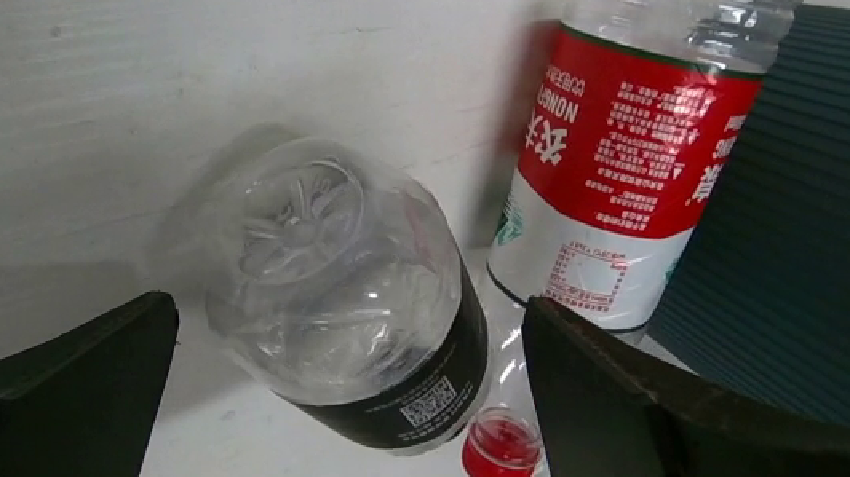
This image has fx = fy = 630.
Swiping on a touchscreen showing this image from the red-label bottle at 620,168 straight over to the black-label bottle at 349,313, would the swipe go left or right?
Answer: Left
Should a planner that only sees the right half of the picture be able to grasp the red-label bottle at 620,168?
Answer: Yes
